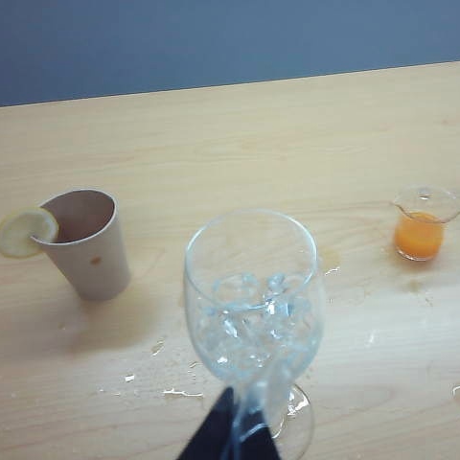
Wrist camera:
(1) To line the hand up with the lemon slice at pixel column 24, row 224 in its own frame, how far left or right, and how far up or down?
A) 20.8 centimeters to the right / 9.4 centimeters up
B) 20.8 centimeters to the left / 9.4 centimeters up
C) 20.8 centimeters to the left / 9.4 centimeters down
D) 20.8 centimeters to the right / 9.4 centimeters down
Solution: C
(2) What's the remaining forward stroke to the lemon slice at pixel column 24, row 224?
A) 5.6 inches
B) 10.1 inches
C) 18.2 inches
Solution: B
